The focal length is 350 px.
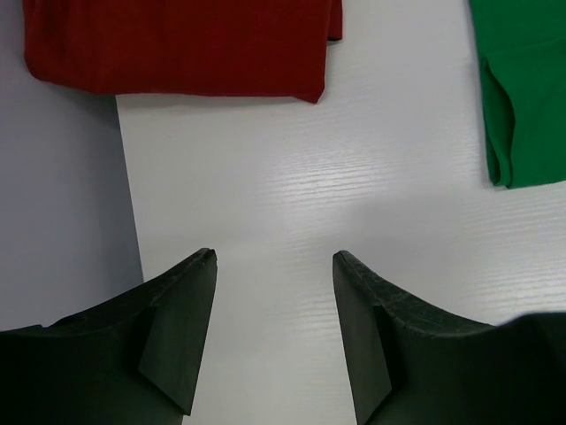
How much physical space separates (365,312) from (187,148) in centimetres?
27.2

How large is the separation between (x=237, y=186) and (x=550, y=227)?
252mm

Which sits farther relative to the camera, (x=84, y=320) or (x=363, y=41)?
(x=363, y=41)

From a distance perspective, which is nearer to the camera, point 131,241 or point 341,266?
point 341,266

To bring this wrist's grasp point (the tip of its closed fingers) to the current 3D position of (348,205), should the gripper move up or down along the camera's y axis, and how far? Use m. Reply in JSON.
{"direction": "up", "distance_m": 0.026}

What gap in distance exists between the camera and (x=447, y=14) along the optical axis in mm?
267

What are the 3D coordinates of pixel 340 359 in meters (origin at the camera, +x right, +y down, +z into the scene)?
(0.047, 0.123, 0.299)

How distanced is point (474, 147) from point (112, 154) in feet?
1.121

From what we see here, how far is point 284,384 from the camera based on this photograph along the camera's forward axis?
31.1 cm

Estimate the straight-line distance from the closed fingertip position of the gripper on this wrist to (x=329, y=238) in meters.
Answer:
0.152

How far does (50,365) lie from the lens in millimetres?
49

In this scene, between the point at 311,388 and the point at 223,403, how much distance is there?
8.8cm

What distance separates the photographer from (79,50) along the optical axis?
27.3 centimetres

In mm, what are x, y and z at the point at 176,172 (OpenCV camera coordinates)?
(-102, -42, 323)

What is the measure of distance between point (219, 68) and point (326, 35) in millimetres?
85

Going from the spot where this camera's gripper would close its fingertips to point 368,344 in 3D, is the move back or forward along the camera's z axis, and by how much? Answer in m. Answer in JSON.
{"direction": "back", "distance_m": 0.064}

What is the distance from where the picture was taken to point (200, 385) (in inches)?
13.00

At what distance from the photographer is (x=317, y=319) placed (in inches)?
11.87

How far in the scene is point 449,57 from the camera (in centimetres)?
26.8

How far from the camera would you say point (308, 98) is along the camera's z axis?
28.5cm

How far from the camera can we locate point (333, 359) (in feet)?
0.983

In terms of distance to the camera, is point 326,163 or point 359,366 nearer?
point 359,366

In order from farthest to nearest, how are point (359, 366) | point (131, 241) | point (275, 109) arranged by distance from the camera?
point (131, 241), point (275, 109), point (359, 366)

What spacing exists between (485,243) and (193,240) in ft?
0.817

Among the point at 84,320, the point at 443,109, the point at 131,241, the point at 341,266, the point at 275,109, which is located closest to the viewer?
the point at 84,320

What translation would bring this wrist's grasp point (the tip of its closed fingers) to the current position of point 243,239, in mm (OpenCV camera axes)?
(-32, 4, 163)

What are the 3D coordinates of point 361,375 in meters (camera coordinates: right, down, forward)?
(0.021, 0.043, 0.093)
